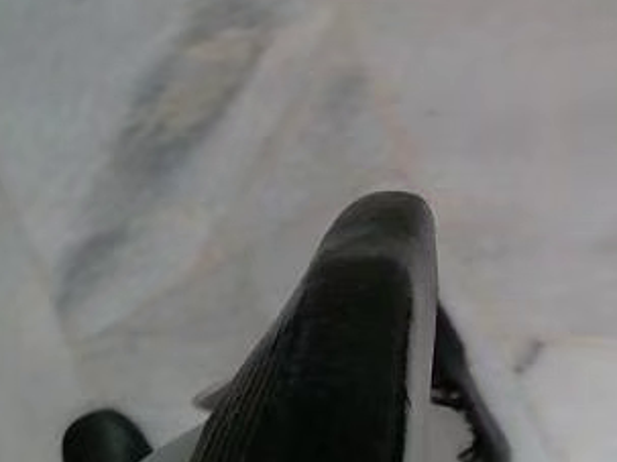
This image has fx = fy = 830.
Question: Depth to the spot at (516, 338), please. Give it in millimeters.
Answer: 649 millimeters

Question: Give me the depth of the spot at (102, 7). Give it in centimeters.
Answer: 73.5 centimeters

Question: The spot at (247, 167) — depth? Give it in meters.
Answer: 0.701 meters

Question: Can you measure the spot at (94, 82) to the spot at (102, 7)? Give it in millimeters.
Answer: 66 millimeters

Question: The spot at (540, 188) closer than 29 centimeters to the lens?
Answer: nope

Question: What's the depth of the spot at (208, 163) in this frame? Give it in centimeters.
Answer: 70.9 centimeters

